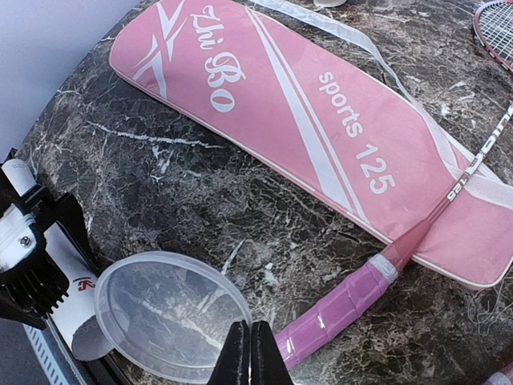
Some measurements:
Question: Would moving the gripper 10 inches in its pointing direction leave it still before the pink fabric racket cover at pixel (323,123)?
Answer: No.

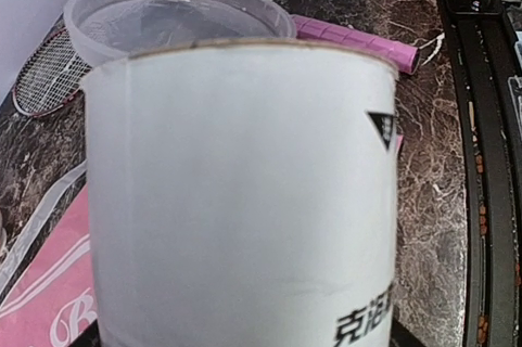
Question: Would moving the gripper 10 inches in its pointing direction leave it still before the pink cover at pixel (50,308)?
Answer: No.

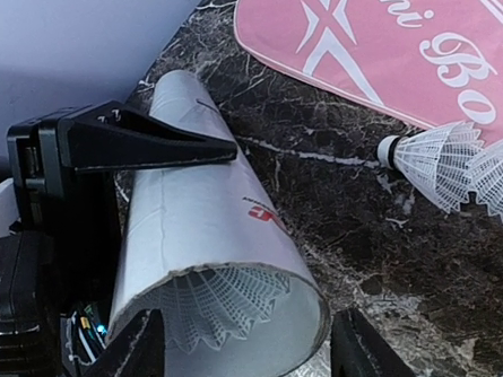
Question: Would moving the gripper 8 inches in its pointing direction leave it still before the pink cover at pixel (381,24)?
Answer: Yes.

